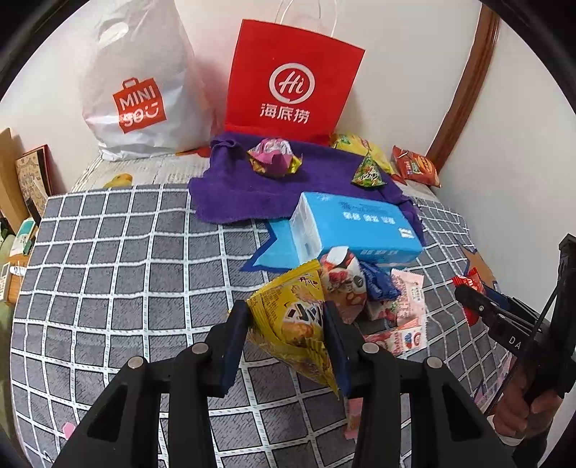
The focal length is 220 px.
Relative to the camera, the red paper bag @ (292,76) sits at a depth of 31 centimeters.
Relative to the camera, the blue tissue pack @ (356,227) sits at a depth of 23 centimeters.
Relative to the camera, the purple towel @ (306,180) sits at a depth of 37 centimeters.
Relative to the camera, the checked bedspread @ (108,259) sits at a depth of 19 centimeters.
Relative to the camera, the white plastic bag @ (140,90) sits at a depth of 23 centimeters.
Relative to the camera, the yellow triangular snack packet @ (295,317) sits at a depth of 10 centimeters.
